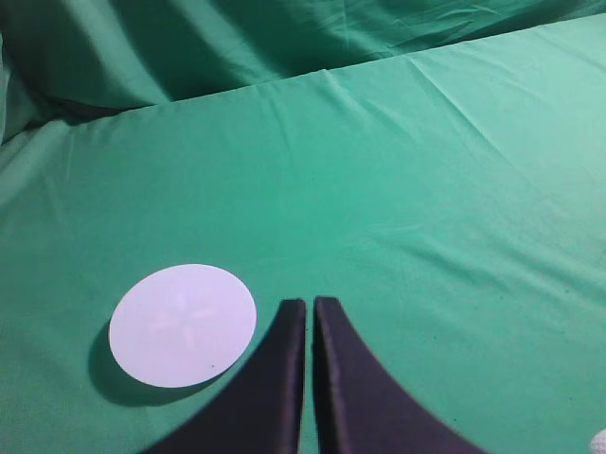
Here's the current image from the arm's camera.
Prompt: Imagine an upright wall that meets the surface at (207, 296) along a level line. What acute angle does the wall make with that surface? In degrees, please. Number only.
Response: 84

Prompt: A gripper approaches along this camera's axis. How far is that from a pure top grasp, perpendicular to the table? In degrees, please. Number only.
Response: 46

